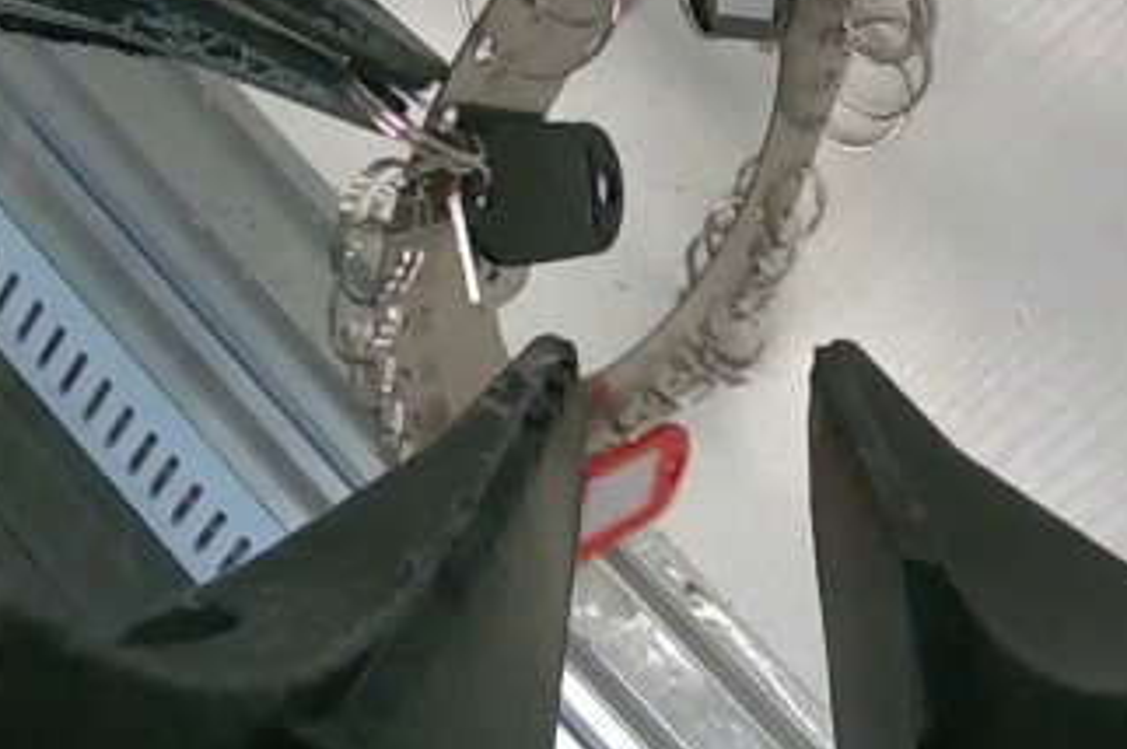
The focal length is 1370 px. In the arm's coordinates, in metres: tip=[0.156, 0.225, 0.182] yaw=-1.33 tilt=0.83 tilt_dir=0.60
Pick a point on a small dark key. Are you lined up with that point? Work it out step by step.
Small dark key: pixel (544, 204)
Spot straight below the gripper: (972, 198)
Error right in the image ≈ -0.042 m
Error up in the image ≈ 0.011 m
Image right, in the arm's axes = (cos(yaw), sin(yaw)) = (cos(-1.33), sin(-1.33)) = (0.238, -0.971)
Image up, in the arm's axes = (-sin(yaw), cos(yaw)) = (0.971, 0.238)
Move = error right × image right + error up × image up = -0.042 × (0.238, -0.971) + 0.011 × (0.971, 0.238) = (0.001, 0.043) m
Target = tip + move = (0.156, 0.225) + (0.001, 0.043) = (0.157, 0.268) m
Length of the move = √(0.001² + 0.043²) = 0.043 m
Lined up (within 0.02 m)? 0.043 ≥ 0.02, so no
